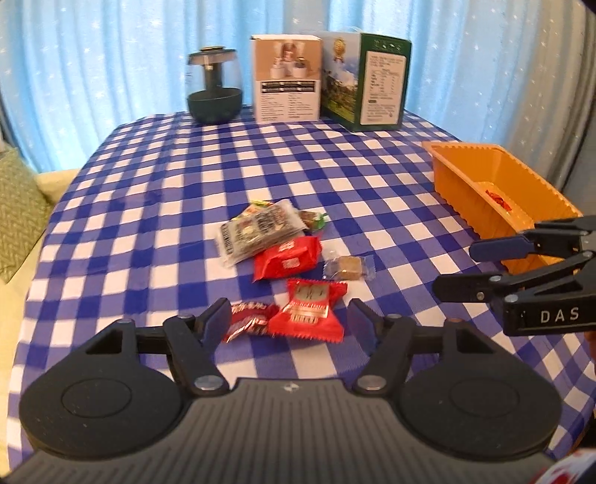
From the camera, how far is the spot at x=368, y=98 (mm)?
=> 481 mm, roughly.
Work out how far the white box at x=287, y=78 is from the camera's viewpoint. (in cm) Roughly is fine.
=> Roughly 50 cm.
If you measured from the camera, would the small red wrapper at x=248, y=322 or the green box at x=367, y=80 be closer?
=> The small red wrapper is closer to the camera.
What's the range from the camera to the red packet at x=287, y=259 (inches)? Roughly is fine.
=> Depth: 9 in.
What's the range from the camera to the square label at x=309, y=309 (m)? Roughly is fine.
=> Approximately 0.19 m.
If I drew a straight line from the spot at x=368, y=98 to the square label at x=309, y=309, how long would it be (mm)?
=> Estimated: 454 mm.
